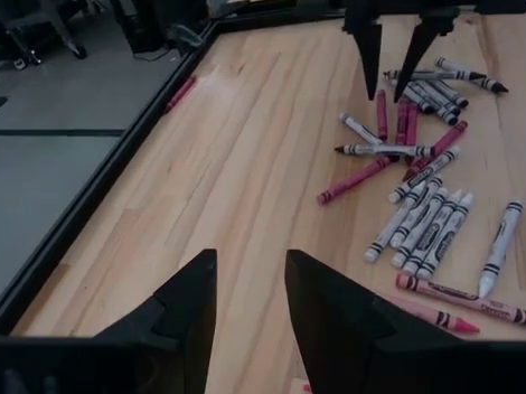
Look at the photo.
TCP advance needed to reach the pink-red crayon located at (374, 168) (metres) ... 0.226
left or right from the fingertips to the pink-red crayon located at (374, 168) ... right
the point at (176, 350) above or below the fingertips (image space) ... below
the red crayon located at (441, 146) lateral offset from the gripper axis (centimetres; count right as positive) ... 18.8
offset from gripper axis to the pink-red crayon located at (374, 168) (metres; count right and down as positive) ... 0.129, 0.026
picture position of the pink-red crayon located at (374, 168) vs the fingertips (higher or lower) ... higher
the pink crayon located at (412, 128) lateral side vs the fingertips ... right
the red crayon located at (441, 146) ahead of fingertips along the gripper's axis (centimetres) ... 22.8
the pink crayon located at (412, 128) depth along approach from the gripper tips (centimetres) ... 25.9
